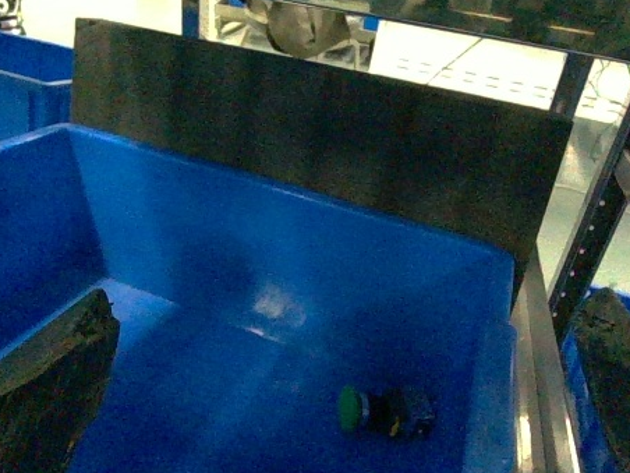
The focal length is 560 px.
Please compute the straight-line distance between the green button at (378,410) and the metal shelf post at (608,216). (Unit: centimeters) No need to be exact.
58 cm
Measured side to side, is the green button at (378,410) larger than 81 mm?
No
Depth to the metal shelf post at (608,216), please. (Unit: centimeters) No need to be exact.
86 cm
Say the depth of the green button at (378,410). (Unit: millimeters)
471 mm
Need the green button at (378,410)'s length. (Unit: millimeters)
80 mm
